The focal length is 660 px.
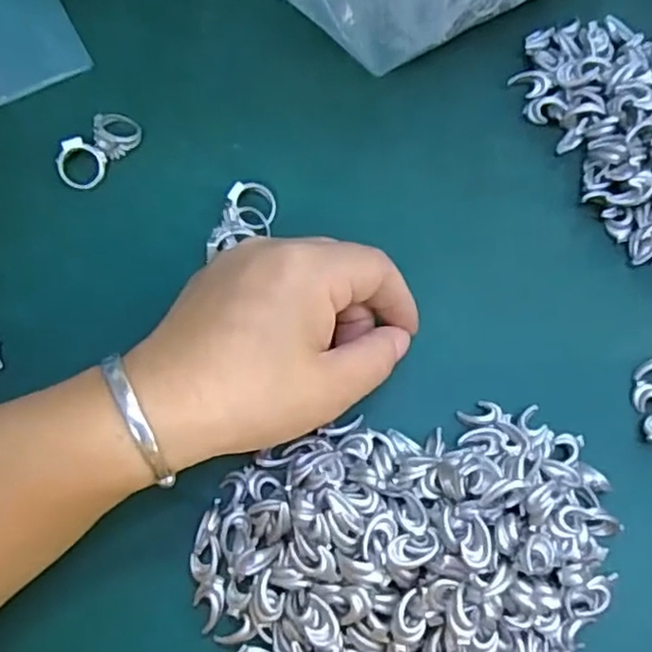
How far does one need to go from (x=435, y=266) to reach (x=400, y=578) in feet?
0.46

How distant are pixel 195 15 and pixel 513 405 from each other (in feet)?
0.79

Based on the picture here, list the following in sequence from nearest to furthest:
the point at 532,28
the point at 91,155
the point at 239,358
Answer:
the point at 239,358 → the point at 91,155 → the point at 532,28

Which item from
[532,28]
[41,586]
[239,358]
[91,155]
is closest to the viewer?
[239,358]

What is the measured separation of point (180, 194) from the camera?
311 millimetres

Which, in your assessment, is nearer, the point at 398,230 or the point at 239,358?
the point at 239,358

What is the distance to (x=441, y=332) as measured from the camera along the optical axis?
11.67 inches

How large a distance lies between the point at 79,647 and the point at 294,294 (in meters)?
0.16

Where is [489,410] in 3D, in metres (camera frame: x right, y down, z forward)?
(0.069, 0.036, 0.280)

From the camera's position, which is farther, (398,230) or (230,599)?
(398,230)

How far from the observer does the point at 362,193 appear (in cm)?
31.8

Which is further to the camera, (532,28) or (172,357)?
(532,28)

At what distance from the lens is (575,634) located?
0.25 meters

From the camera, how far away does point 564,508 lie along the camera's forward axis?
9.82 inches

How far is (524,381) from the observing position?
0.29 meters

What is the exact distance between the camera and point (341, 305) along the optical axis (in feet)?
0.78

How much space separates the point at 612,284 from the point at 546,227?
4.0 centimetres

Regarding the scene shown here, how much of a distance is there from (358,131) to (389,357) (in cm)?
12.6

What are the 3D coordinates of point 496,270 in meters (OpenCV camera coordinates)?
(0.079, -0.025, 0.308)

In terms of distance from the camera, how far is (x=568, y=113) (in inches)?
12.74

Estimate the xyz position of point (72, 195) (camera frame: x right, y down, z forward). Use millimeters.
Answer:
(-116, -59, 308)

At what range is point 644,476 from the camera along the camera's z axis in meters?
0.28

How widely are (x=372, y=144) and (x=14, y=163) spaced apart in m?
0.17
